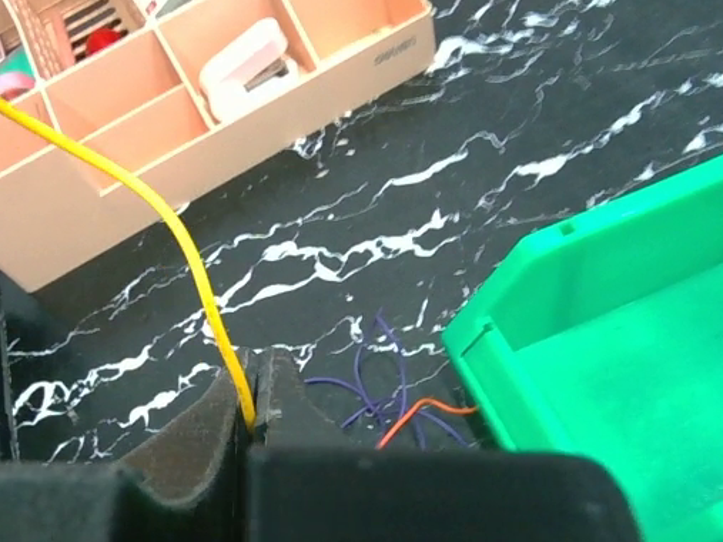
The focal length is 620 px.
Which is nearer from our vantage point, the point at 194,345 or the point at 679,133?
the point at 194,345

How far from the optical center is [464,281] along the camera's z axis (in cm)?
34.1

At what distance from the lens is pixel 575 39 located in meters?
0.431

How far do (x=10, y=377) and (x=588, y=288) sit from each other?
1.077ft

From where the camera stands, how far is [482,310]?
0.886 feet

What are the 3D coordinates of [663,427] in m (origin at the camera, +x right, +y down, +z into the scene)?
(0.130, 0.068, 0.280)

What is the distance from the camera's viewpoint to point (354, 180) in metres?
0.395

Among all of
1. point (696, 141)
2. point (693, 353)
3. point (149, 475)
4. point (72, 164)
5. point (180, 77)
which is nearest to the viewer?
point (149, 475)

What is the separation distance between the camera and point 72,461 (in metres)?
0.317

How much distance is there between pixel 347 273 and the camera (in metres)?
0.357

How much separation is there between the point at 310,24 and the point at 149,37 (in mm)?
115

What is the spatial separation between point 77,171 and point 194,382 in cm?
14.1

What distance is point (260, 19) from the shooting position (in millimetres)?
400

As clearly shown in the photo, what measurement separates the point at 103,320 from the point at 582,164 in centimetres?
30.0

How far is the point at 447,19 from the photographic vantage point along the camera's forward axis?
1.537 ft

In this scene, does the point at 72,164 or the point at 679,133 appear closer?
the point at 72,164

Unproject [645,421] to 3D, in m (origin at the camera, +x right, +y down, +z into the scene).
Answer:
(0.123, 0.066, 0.283)

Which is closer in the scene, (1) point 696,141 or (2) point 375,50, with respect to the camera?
(1) point 696,141

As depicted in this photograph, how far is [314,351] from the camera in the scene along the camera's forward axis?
0.332 m

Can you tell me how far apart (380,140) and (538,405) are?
219 millimetres

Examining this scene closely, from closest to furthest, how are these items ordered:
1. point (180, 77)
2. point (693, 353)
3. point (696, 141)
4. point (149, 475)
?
point (149, 475), point (693, 353), point (696, 141), point (180, 77)

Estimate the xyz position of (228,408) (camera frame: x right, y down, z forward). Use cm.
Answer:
(-2.2, 2.3, 9.9)

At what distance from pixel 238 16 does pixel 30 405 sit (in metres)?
0.274
